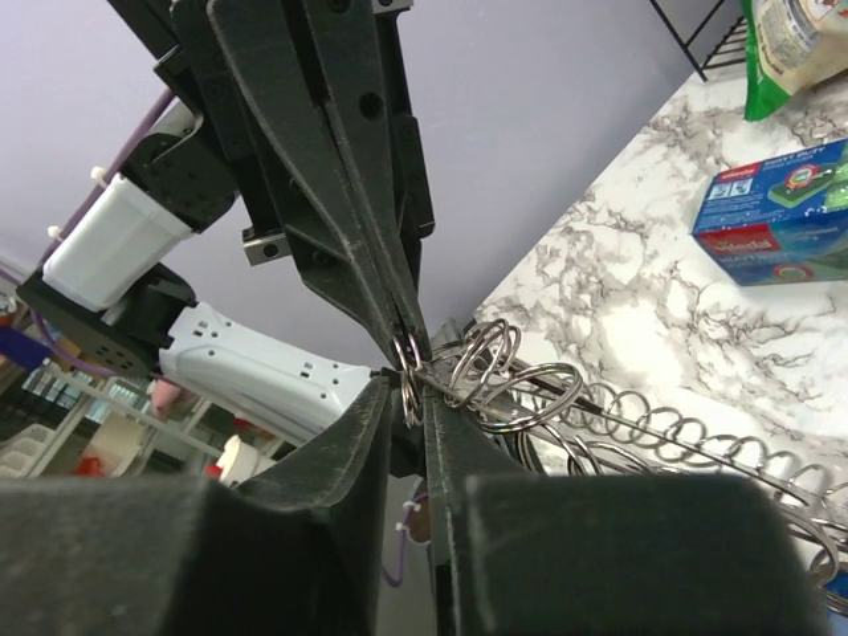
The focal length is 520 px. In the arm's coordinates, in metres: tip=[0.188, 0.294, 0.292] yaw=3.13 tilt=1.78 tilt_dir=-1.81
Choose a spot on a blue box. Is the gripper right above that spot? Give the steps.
Blue box: pixel (773, 217)
Going straight down, the gripper lands: below the picture
Gap right in the picture ≈ 0.137 m
Gap up in the picture ≈ 0.209 m
Picture right, in the arm's axes = (cos(yaw), sin(yaw)) = (cos(3.13), sin(3.13)) = (-1.000, 0.012)
Picture up, in the arm's axes = (-sin(yaw), cos(yaw)) = (-0.012, -1.000)
Move = gap right × picture right + gap up × picture up = 0.137 × (-1.000, 0.012) + 0.209 × (-0.012, -1.000) = (-0.140, -0.207) m
Goal = tip + move = (0.188, 0.294) + (-0.140, -0.207) = (0.048, 0.087) m
Distance to move = √((-0.140)² + (-0.207)²) = 0.250 m
Lined up (within 0.02 m)? 0.250 ≥ 0.02, so no
